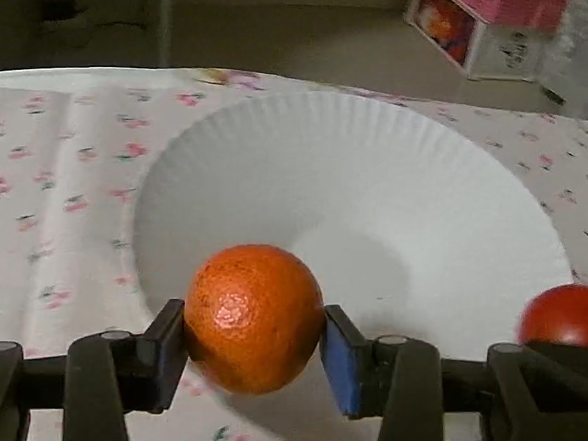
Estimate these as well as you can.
### Counting pixel columns from the left edge, does the red tomato at (570, 314) sit in a lower-numbered column than the orange at (255, 307)? Return JSON.
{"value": "no"}

### If the red tomato at (570, 314) should be pushed toward the orange at (255, 307), do the fingers go on its left or right side in the camera image? Return JSON.
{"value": "right"}

### Would you be wrong to say the white ribbed plate at (412, 228) is in neither the centre nor the right of the picture? Return JSON.
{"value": "yes"}

### Suppose the white ribbed plate at (412, 228) gets nudged to the left in the picture; would it end up more centred? Return JSON.
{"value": "yes"}

